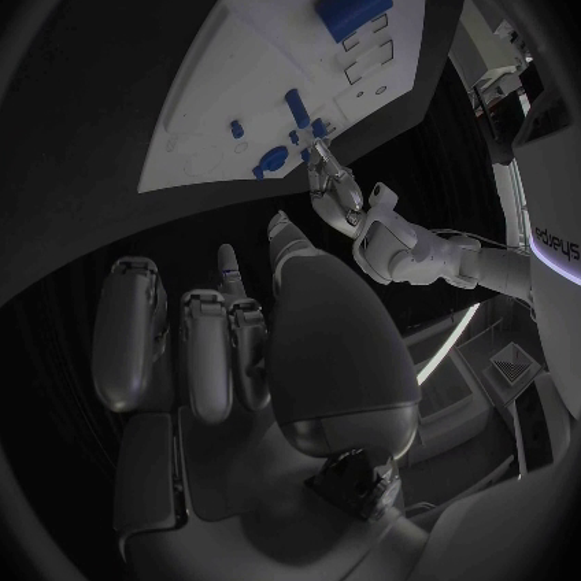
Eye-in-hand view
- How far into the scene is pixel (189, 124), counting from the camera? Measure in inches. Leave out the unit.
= 5.2
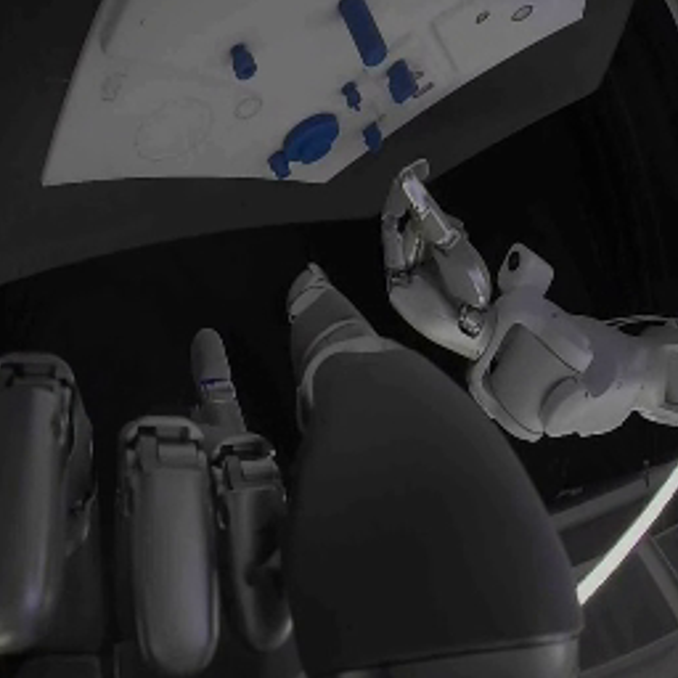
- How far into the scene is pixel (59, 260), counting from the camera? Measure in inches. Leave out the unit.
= 11.4
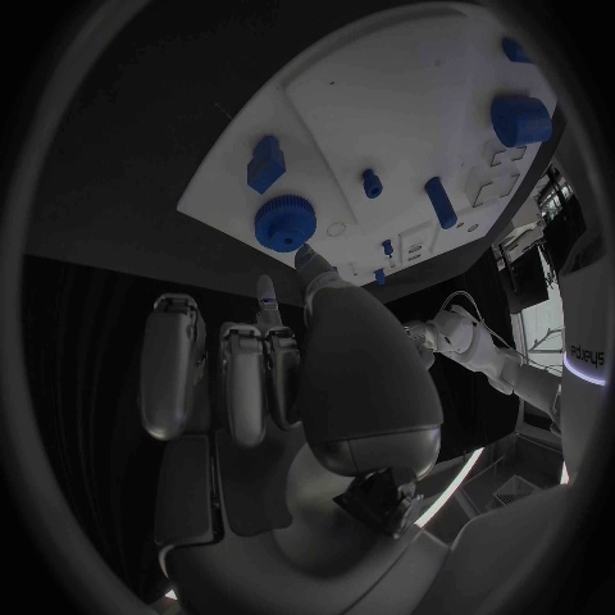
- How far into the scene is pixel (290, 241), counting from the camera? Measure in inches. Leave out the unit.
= 6.4
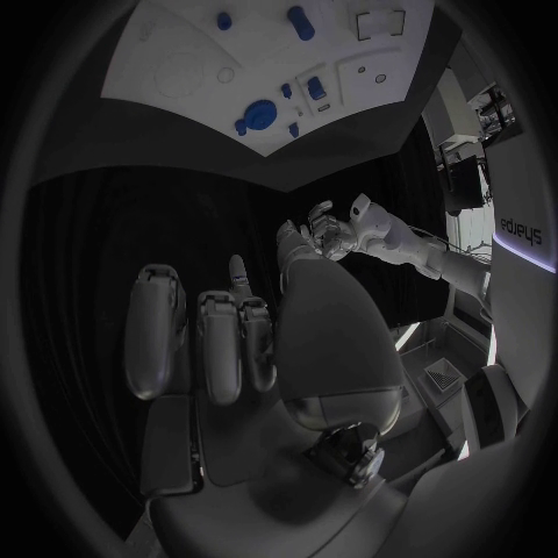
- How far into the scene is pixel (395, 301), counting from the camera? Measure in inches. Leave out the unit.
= 45.3
